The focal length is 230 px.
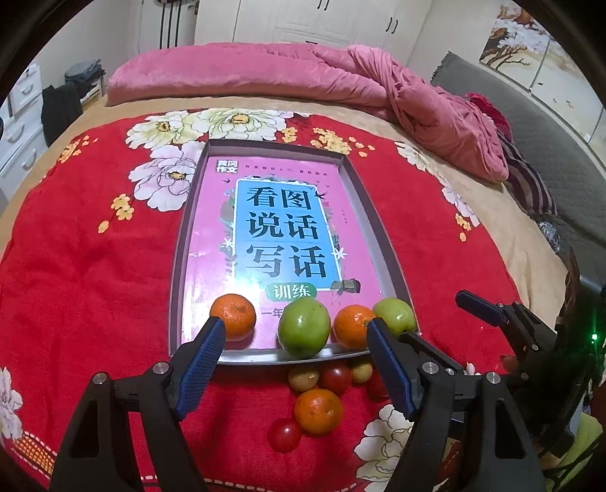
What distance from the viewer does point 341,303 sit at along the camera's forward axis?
9.35 inches

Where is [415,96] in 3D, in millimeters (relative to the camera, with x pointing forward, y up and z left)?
(491, 472, -339)

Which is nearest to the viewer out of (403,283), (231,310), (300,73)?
(231,310)

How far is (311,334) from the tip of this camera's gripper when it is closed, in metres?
0.051

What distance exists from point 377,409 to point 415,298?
14.2cm

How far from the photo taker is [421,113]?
0.517 m

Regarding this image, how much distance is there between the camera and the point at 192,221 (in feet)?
0.795

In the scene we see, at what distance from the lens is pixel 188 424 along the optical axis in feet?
0.461

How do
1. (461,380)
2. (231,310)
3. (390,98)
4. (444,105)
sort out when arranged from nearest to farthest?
(461,380) → (231,310) → (444,105) → (390,98)

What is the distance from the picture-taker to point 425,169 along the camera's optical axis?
45.4 cm

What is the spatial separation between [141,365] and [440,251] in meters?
0.415

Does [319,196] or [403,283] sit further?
[319,196]

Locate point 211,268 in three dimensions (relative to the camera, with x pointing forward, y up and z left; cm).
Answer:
(22.3, -1.0, 8.8)

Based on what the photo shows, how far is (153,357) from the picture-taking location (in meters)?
0.162

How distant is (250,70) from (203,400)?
75.1cm

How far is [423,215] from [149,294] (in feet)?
1.369

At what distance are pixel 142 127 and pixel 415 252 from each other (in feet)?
1.744

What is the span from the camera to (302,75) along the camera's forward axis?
545 mm

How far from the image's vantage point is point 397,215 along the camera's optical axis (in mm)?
345

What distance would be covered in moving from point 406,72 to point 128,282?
973 millimetres

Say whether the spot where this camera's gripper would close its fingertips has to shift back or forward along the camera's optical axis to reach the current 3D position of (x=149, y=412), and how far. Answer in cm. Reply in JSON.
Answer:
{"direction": "back", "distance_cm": 8.0}

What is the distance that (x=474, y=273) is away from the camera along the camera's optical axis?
1.039ft

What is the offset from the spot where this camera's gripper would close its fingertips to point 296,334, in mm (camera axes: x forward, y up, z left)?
(42, -23, 1)

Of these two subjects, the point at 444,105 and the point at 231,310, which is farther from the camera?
the point at 444,105

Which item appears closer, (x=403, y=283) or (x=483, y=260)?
(x=403, y=283)

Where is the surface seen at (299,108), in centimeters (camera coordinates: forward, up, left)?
(54.7, 41.6, -0.3)

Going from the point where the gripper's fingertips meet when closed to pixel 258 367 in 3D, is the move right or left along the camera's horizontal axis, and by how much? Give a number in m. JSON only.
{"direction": "left", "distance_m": 0.035}
